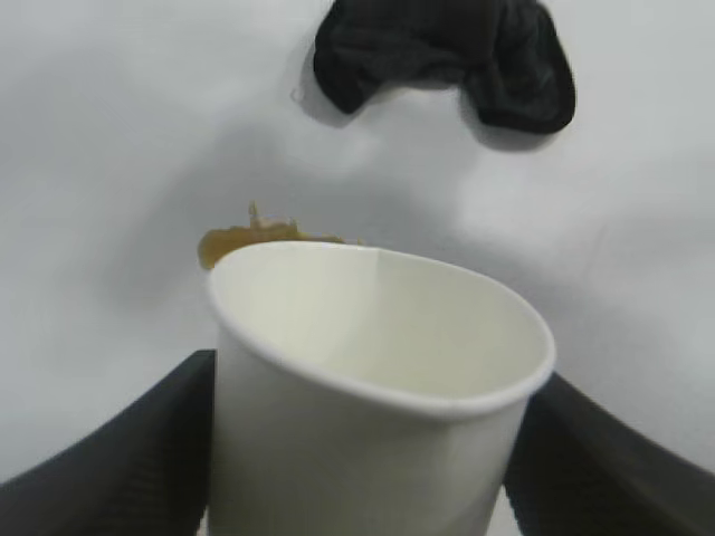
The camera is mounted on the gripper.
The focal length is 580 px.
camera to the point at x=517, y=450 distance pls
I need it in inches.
I'd say 4.2 in.
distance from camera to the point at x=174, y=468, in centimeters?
9.2 cm, roughly.
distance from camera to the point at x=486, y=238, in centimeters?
The point at x=486, y=238 sits about 28.2 cm away.
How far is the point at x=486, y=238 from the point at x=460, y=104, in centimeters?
Looks like 7.7 cm.
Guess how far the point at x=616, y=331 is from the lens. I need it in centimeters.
Its depth is about 27.4 cm.
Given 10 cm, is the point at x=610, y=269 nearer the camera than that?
No
